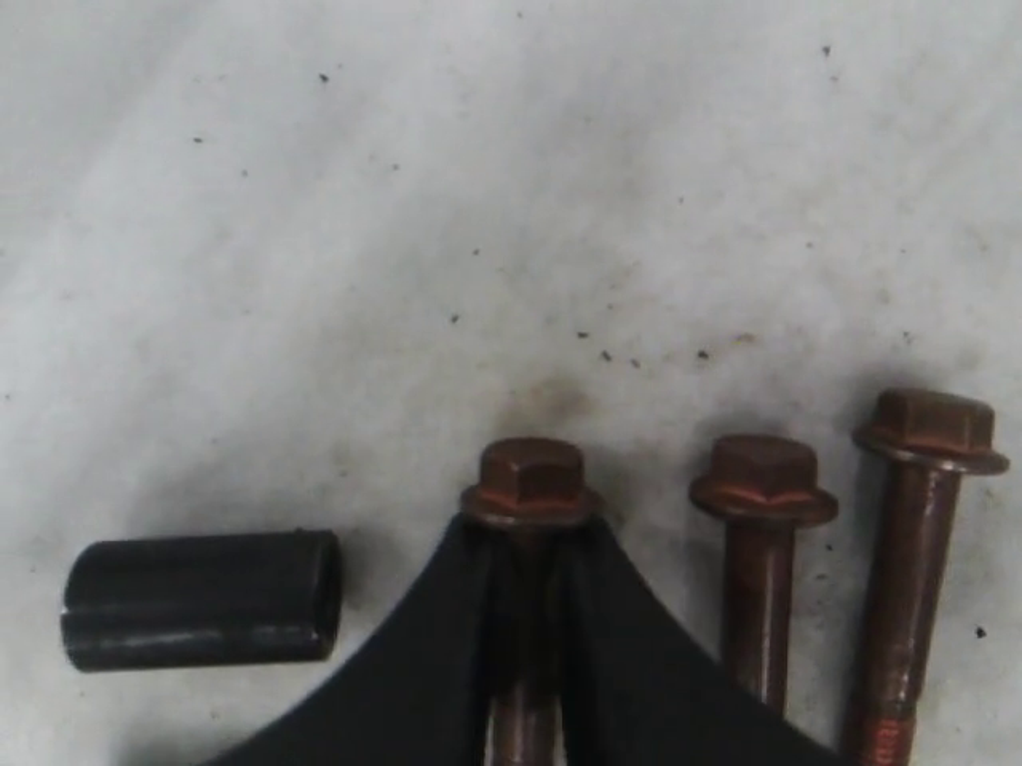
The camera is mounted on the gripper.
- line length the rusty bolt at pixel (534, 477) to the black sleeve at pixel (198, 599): 4.7 cm
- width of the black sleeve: 1.7 cm
